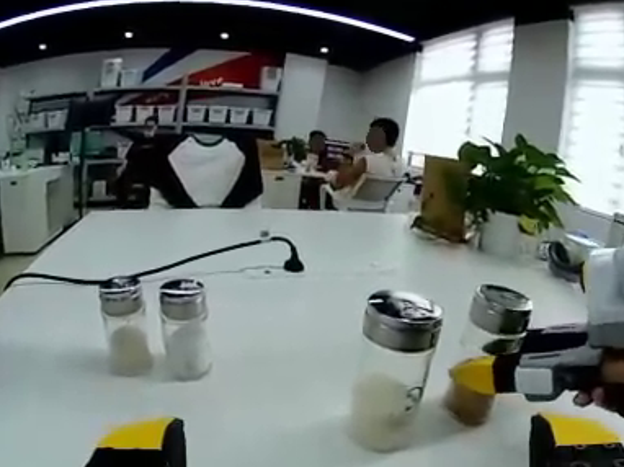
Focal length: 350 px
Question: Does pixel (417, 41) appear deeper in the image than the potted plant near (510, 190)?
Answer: yes

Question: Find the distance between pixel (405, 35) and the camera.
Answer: about 358.0cm

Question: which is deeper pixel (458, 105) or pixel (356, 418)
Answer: pixel (458, 105)

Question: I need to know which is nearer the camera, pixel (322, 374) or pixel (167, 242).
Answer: pixel (322, 374)

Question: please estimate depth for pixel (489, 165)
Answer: about 86.0cm

